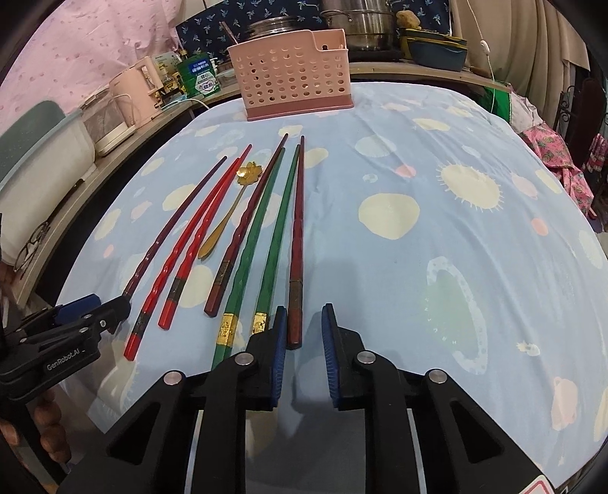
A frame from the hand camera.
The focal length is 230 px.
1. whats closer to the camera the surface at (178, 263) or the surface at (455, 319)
the surface at (455, 319)
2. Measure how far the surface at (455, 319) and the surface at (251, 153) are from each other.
26.4cm
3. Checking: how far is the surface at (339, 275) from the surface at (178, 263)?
12.7cm
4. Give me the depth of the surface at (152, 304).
14.9cm
